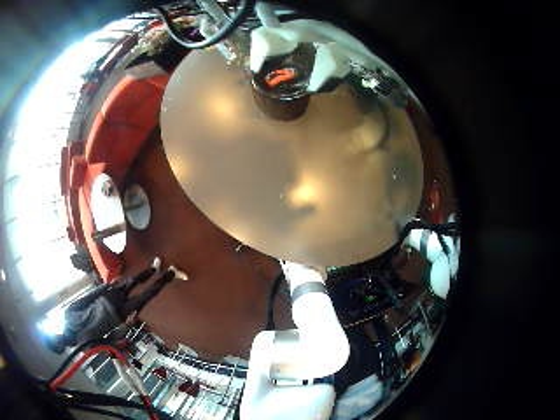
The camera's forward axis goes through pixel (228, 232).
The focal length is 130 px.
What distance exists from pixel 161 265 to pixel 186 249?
0.544 meters

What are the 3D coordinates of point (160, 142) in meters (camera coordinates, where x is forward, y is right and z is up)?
(1.096, -0.699, 0.944)

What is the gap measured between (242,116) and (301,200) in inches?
9.45

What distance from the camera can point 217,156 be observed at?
0.290 meters

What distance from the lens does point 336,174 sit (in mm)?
216

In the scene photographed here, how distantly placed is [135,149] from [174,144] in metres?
1.347

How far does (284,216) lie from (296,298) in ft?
0.613

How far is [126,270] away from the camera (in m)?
2.041

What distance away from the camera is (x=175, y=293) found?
1.685m

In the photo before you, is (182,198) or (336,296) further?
(182,198)

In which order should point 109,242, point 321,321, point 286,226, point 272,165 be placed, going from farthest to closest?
point 109,242 > point 286,226 > point 272,165 > point 321,321

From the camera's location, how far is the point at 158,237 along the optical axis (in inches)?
57.55

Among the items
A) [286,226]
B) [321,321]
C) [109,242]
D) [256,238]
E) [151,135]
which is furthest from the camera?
[109,242]

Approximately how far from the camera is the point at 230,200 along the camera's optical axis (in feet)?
1.035

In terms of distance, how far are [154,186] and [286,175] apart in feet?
4.639

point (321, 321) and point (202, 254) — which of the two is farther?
point (202, 254)

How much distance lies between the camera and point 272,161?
257 millimetres

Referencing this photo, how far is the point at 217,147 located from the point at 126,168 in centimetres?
163.3

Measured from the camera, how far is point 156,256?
5.180ft

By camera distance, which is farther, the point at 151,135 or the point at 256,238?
the point at 151,135

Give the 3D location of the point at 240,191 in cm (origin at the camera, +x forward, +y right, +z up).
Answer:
(30.1, 3.1, 9.8)

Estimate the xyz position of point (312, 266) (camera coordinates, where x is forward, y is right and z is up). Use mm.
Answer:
(315, 234, -93)

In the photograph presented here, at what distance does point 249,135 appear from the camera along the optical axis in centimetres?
25.2
